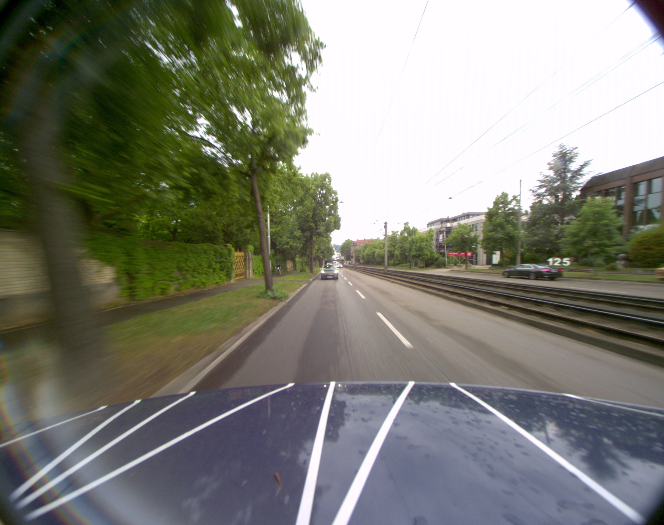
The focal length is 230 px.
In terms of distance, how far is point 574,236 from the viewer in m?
20.1

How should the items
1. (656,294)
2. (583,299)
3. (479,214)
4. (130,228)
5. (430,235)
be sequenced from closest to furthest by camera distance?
(130,228) → (583,299) → (656,294) → (430,235) → (479,214)

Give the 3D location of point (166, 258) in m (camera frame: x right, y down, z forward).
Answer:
(-7.65, -0.30, 10.71)

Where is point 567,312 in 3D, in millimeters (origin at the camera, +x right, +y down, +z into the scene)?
(6856, 1380, 6834)

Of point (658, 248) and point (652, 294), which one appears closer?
point (652, 294)

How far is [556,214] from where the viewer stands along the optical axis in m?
33.1

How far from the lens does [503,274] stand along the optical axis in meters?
29.1

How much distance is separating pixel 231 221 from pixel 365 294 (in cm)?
1524

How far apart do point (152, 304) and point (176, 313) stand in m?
3.00

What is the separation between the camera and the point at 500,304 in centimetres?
900

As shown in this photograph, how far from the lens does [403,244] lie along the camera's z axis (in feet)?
195

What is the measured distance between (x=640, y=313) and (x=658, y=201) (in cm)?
3140

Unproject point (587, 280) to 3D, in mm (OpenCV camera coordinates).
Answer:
(21229, 1261, 19518)

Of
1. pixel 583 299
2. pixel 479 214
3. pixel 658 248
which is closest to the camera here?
pixel 583 299

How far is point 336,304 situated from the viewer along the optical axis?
31.2 ft

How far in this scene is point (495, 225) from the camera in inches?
1166

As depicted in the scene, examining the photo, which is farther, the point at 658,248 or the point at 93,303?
the point at 658,248

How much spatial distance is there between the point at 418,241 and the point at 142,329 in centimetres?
5322

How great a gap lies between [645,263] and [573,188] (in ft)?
43.0

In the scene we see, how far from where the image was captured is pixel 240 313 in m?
6.98

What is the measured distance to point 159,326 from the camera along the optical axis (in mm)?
5670

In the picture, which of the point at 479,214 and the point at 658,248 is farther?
the point at 479,214

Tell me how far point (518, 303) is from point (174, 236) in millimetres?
33606
